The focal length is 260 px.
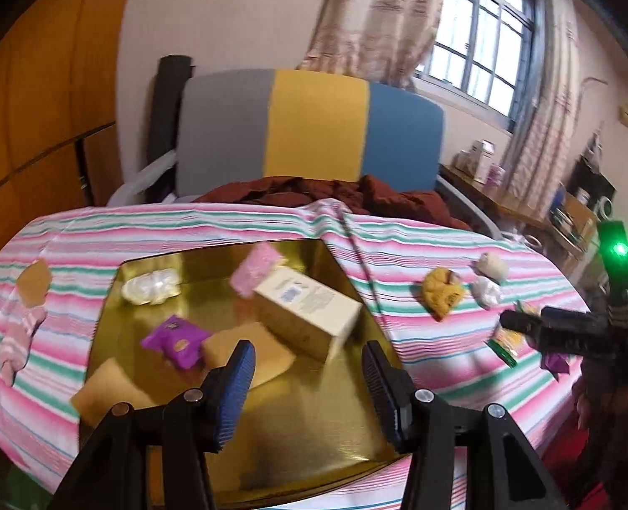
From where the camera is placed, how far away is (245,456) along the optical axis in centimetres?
16.7

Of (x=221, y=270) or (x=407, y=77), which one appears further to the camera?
(x=407, y=77)

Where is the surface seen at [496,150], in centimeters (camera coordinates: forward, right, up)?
(129.4, 120.0, 71.7)

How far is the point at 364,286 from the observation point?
0.37m

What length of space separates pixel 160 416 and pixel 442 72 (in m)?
1.86

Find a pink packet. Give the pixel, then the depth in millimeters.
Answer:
(257, 267), 292 millimeters

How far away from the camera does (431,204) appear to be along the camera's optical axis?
620mm

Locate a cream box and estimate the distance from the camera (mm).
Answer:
(307, 311), 244 mm

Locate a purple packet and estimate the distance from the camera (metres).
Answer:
[176,340], 0.221 metres

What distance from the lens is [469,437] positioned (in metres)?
0.06

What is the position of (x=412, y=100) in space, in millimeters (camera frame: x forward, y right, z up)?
(970, 448, 716)

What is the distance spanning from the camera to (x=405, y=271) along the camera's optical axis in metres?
0.41

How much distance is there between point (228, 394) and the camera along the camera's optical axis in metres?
0.08

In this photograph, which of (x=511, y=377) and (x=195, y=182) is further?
(x=195, y=182)

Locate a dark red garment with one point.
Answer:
(326,194)

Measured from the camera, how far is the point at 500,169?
1.23m

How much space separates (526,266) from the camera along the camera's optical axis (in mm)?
534

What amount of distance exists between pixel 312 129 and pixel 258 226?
715 mm

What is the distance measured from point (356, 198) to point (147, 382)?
2.620ft

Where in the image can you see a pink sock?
(16,340)

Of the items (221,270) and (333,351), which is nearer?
(333,351)

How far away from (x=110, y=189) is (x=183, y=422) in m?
1.52

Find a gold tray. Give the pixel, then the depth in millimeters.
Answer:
(314, 424), 203 millimeters
